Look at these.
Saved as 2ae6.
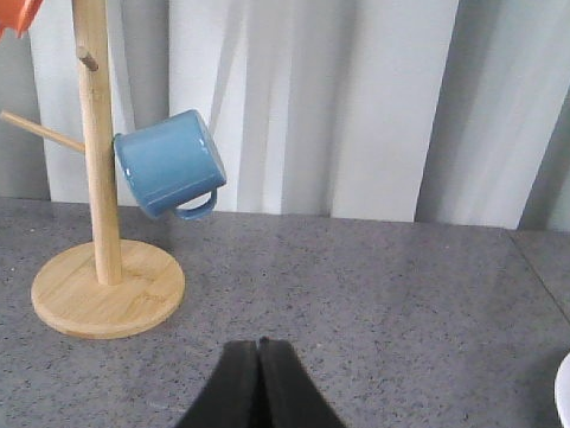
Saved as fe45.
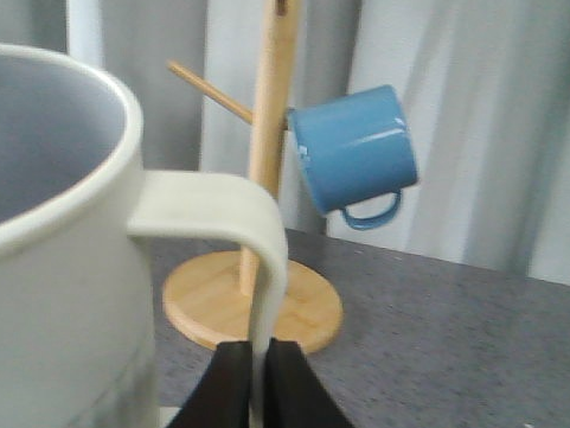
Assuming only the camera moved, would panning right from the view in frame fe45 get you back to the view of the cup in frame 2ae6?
yes
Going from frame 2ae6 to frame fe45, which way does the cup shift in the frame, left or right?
right
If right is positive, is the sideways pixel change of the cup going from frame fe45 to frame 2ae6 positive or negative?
negative
